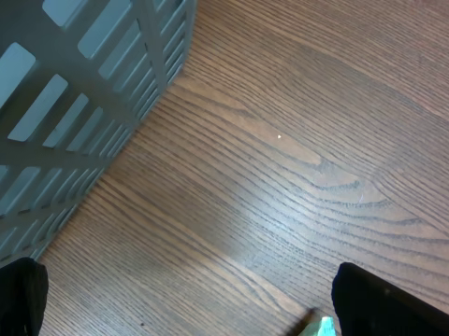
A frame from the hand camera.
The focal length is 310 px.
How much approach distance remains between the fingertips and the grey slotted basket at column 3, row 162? Roughly 3.5 centimeters ahead of the tips.
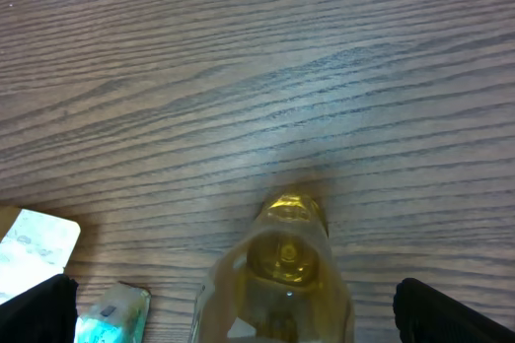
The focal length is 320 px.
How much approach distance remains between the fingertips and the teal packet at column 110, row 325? Roughly 5.3 centimeters ahead of the tips.
